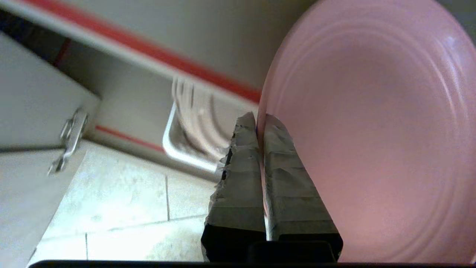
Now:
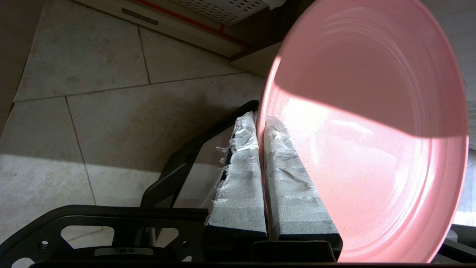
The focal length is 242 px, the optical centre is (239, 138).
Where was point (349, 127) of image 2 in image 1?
out of view
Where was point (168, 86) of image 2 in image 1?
[187, 222]
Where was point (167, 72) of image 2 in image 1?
[187, 208]
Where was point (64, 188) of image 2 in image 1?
out of view
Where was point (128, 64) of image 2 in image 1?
[151, 201]
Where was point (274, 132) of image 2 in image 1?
moved
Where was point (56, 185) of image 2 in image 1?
out of view
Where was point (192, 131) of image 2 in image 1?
out of view
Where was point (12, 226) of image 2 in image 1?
out of view
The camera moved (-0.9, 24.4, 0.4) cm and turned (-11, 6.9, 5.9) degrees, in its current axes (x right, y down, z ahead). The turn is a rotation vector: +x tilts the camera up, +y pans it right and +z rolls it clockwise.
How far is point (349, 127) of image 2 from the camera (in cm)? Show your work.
Same point in image 1: out of view, so can't triangulate
Estimated depth ≈ 17.3 cm
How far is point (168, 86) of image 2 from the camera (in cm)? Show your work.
Same point in image 1: (187, 222)
Lens distortion: small
With the camera's turn undone = (187, 222) rotated by (11, -6.9, -5.9) degrees = (165, 181)
Shift in y = 181 − 86 = 95 px
Pixels from centre = 181 − 138 = 43 px
Depth = (focal length × move down − pixels from centre × move ahead) / shift = (242 × 24.4 − 43 × 0.4) / 95 = (5904.8 − 17.2) / 95 = 5887.6 / 95 = 62.0 cm
